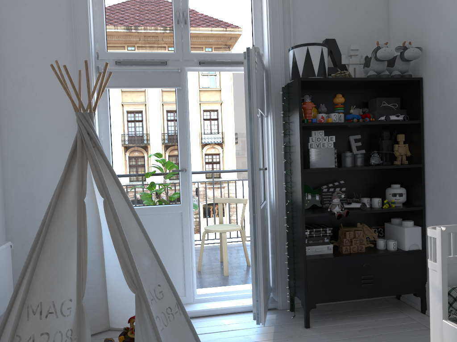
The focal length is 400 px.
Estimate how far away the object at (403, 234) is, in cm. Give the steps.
Edges: (384, 234), (421, 234)
Real size ~ 27.1 cm
Size in the image = 421 - 384 = 37 px
Depth = focal length * real size / size in the image = 400 * 27.1 / 37 = 293.0 cm
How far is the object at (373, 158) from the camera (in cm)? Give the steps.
Edges: (354, 155), (394, 154)
Real size ~ 28.9 cm
Size in the image = sqrt((394 - 354)**2 + (155 - 154)**2) = 40 px
Depth = focal length * real size / size in the image = 400 * 28.9 / 40 = 289.0 cm
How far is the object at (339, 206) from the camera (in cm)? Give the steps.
Edges: (336, 191), (345, 217)
Real size ~ 18.6 cm
Size in the image = sqrt((345 - 336)**2 + (217 - 191)**2) = 28 px
Depth = focal length * real size / size in the image = 400 * 18.6 / 28 = 265.7 cm
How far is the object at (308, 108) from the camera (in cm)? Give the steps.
Edges: (305, 94), (311, 122)
Real size ~ 19.2 cm
Size in the image = sqrt((311 - 305)**2 + (122 - 94)**2) = 29 px
Depth = focal length * real size / size in the image = 400 * 19.2 / 29 = 264.8 cm
